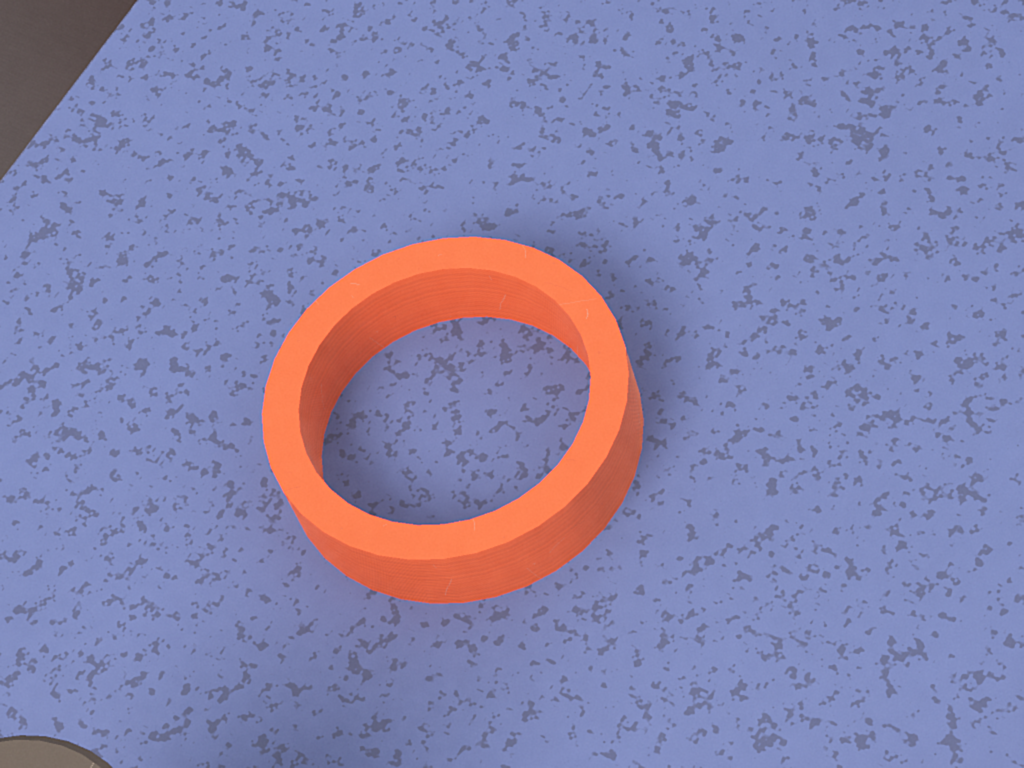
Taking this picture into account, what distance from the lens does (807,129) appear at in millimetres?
823

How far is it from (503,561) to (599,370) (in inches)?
2.16

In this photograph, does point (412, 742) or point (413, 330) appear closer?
point (412, 742)

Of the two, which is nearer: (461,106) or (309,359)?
(309,359)

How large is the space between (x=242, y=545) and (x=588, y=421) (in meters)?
0.099

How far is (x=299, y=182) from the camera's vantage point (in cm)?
84.7

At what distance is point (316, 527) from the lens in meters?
0.762

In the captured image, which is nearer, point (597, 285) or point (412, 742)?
point (412, 742)

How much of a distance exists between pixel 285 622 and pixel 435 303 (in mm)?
95

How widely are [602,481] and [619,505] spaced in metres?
0.017

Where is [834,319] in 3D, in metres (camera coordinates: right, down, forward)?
(0.084, -0.017, 0.790)

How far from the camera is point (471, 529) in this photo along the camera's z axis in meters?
0.751

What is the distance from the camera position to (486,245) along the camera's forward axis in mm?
794

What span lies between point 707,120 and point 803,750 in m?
0.190

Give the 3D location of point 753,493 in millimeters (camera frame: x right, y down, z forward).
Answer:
(61, 28, 769)

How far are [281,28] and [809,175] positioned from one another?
0.166m

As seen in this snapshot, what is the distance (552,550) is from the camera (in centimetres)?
76.0

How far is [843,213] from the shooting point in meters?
0.807

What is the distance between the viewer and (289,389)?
2.569ft

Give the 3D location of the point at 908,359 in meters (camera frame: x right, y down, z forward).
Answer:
(0.102, -0.006, 0.780)

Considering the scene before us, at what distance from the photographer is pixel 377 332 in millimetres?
806
